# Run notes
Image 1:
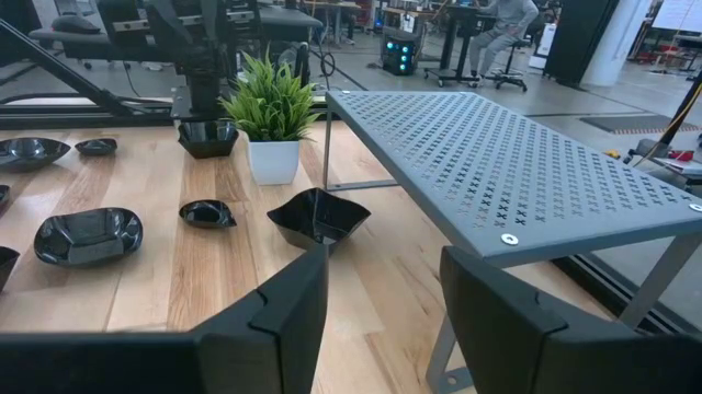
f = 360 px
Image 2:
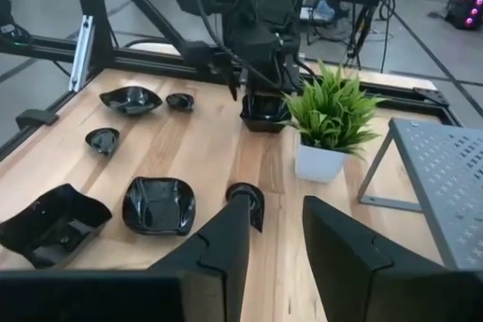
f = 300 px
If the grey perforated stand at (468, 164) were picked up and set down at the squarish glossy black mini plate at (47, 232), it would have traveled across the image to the left.
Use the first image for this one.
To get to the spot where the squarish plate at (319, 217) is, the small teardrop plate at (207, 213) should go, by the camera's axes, 0.131 metres right, 0.004 metres down and 0.003 metres forward.
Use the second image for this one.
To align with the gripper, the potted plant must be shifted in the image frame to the left.
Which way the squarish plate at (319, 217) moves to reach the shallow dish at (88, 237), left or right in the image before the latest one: left.
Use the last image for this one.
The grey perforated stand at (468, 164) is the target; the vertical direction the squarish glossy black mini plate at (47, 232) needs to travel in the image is up.
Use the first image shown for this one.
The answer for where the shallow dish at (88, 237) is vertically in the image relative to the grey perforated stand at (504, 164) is down.
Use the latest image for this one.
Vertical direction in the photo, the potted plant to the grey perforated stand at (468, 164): down.
